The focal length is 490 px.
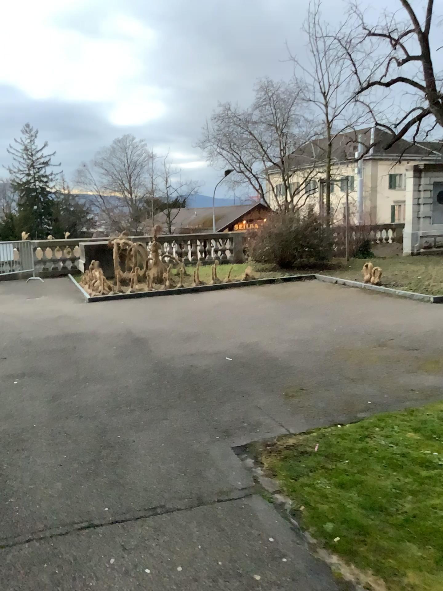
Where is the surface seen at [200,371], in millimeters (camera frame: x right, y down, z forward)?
(-189, 787, 4676)

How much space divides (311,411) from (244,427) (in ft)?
1.87

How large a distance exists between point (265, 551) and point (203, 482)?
0.64 m

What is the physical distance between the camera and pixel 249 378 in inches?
175

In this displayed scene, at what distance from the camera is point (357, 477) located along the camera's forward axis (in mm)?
2734

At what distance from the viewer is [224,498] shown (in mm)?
2613

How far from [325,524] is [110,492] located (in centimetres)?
115

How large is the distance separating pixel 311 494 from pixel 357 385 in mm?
1726

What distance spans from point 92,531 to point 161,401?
161 cm

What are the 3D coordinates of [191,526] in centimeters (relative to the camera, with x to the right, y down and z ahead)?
(-14, 115, 239)

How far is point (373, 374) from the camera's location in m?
4.43

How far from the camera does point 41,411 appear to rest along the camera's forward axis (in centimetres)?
380

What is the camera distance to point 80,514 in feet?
8.16

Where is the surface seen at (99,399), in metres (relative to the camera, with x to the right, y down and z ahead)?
(-0.99, 0.90, 4.01)

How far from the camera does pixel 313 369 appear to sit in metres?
4.64

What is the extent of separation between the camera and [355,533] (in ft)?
7.46

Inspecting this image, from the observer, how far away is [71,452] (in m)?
3.13
